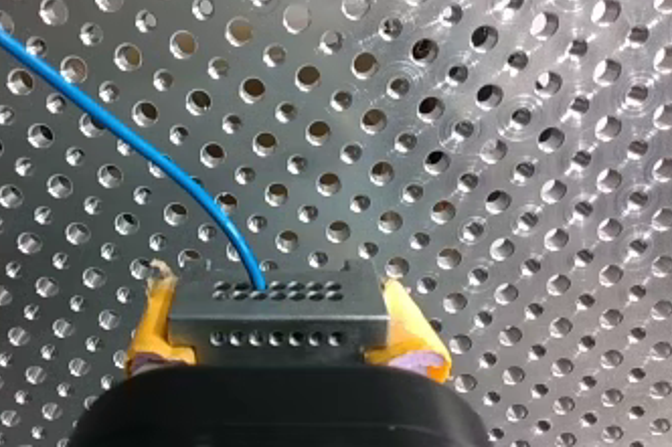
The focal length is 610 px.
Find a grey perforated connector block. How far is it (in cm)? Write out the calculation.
Pixel: (310, 320)
Edge pixels: (170, 315), (385, 312)
Apparent size = sqrt((385 - 170)^2 + (315 - 312)^2) = 215 px
Physical size: about 4.2 cm
Depth = focal length * physical size / apparent size = 610 * 4.2 / 215 = 11.9 cm
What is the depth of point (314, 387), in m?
0.08
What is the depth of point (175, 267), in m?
0.24
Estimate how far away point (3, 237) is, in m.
0.24
